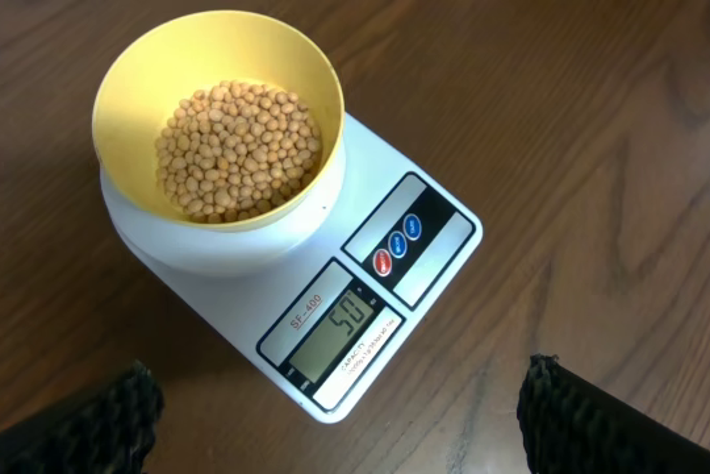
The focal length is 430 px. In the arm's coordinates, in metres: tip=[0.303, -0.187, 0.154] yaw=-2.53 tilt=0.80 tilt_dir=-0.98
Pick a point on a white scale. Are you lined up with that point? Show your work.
White scale: at (426, 198)
Spot straight below the gripper: (335, 390)
Error right in the picture ≈ 0.053 m
Error up in the picture ≈ 0.112 m
Picture right, in the arm's axes = (cos(yaw), sin(yaw)) = (cos(-2.53), sin(-2.53)) = (-0.819, -0.574)
Picture up, in the arm's axes = (-sin(yaw), cos(yaw)) = (0.574, -0.819)
Move = error right · picture right + error up · picture up = 0.053 · (-0.819, -0.574) + 0.112 · (0.574, -0.819) = (0.021, -0.122) m
New position = tip + move = (0.303, -0.187) + (0.021, -0.122) = (0.324, -0.309) m
Length of the move = √(0.021² + (-0.122)²) = 0.124 m
Lined up (within 0.02 m)? 0.124 ≥ 0.02, so no
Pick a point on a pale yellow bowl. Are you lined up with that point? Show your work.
Pale yellow bowl: at (129, 79)
Spot straight below the gripper: (335, 390)
Error right in the picture ≈ -0.109 m
Error up in the picture ≈ 0.146 m
Picture right, in the arm's axes = (cos(yaw), sin(yaw)) = (cos(-2.53), sin(-2.53)) = (-0.819, -0.574)
Picture up, in the arm's axes = (-sin(yaw), cos(yaw)) = (0.574, -0.819)
Move = error right · picture right + error up · picture up = -0.109 · (-0.819, -0.574) + 0.146 · (0.574, -0.819) = (0.173, -0.057) m
New position = tip + move = (0.303, -0.187) + (0.173, -0.057) = (0.476, -0.244) m
Length of the move = √(0.173² + (-0.057)²) = 0.182 m
Lined up (within 0.02 m)? 0.182 ≥ 0.02, so no
